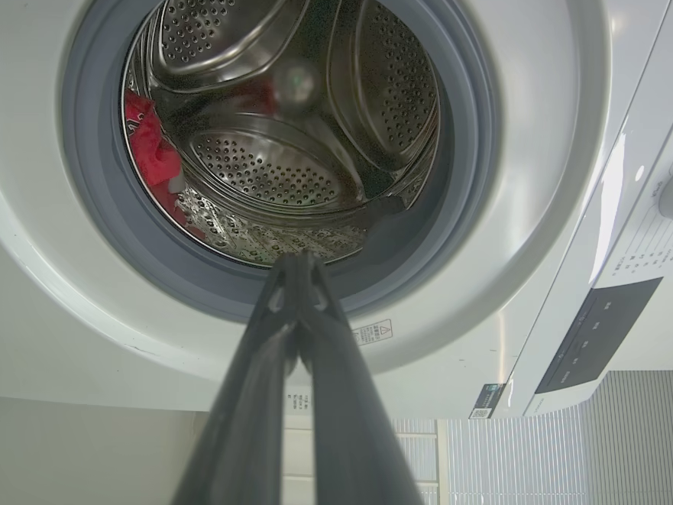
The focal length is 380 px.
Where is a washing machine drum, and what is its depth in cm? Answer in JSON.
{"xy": [278, 124], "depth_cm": 68.3}
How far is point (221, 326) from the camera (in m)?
0.401
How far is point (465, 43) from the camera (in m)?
0.245
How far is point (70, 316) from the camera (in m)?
0.372
